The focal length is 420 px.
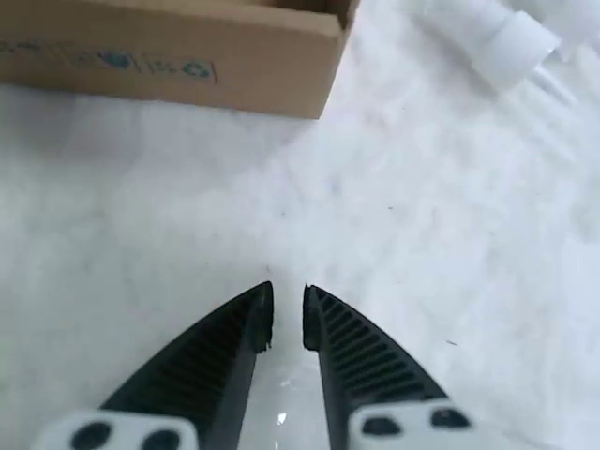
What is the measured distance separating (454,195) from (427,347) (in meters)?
0.058

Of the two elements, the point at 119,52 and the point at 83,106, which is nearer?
the point at 119,52

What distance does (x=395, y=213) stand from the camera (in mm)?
162

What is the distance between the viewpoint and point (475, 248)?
0.531 ft

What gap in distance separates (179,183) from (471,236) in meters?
0.113

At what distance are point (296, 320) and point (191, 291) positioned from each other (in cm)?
4.0

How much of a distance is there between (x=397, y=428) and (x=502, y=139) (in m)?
0.130

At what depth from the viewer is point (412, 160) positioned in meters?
0.164

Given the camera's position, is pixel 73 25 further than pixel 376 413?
Yes

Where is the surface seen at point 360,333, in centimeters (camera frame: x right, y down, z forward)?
(1.3, 2.8, 10.9)

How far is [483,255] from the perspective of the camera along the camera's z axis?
0.162m

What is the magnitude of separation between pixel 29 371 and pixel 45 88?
103mm

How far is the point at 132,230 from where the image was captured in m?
0.156

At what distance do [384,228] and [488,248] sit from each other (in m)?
0.041

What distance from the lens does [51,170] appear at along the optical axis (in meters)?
0.157

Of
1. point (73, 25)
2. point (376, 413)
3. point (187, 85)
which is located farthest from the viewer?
point (187, 85)

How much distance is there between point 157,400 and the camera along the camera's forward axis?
84mm

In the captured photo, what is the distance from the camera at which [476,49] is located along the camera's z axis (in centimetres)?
16.4

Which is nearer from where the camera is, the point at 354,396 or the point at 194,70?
the point at 354,396

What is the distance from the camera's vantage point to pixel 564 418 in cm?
15.6

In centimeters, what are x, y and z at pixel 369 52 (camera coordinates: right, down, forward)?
(2.4, -6.9, 16.8)

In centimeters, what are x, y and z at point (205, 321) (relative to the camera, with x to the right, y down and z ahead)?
(-2.8, 2.5, 11.2)

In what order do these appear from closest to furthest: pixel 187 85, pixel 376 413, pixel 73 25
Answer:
pixel 376 413
pixel 73 25
pixel 187 85
